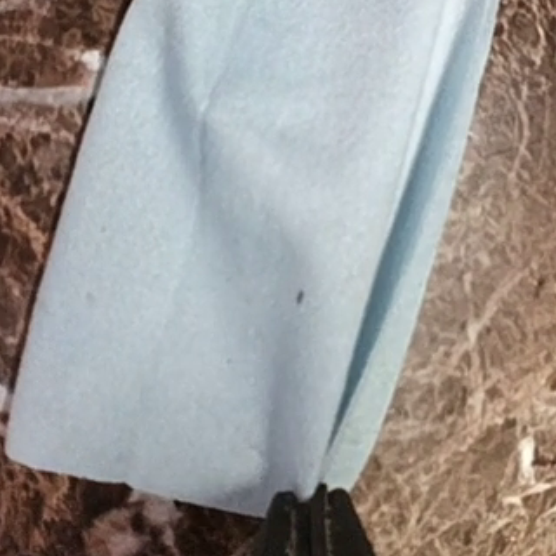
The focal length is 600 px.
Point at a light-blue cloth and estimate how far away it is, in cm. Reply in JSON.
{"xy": [264, 181], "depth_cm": 9.8}
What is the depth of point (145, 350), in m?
0.095
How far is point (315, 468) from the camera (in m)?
0.097
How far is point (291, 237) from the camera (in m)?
0.098
